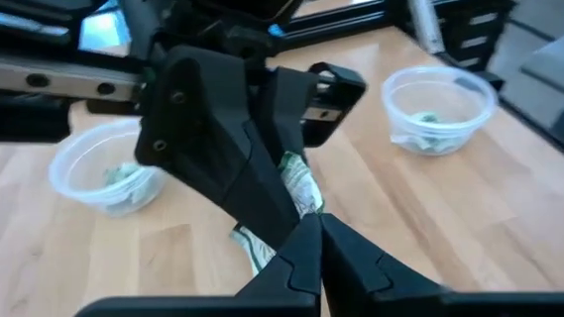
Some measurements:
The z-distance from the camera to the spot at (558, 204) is 27.3 centimetres.
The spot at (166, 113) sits 12.5 centimetres from the camera.
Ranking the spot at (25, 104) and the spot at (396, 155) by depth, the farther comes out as the spot at (396, 155).
